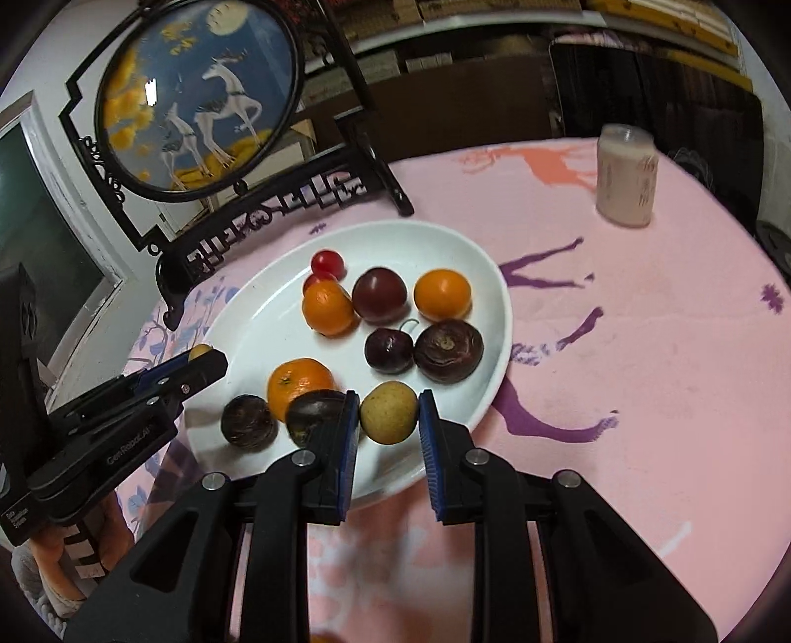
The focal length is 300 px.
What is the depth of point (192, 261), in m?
0.394
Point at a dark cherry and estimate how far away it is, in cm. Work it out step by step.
Location: (388, 350)
Opposite edges: (364, 351), (414, 351)
Size in the image = 414 - 364 = 50 px
True size ≈ 3.0 cm
Depth = focal length * true size / size in the image = 300 * 3.0 / 50 = 18.0 cm
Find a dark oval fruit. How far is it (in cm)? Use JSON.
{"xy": [312, 411], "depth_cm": 14.5}
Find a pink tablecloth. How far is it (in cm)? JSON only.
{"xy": [643, 346], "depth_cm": 14.6}
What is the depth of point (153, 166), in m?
0.271
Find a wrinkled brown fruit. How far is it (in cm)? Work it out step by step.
Location: (449, 350)
Opposite edges: (424, 375), (473, 326)
Size in the image = sqrt((473 - 424)^2 + (375 - 326)^2) = 69 px
True size ≈ 3.9 cm
Depth = focal length * true size / size in the image = 300 * 3.9 / 69 = 17.0 cm
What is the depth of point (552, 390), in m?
0.156
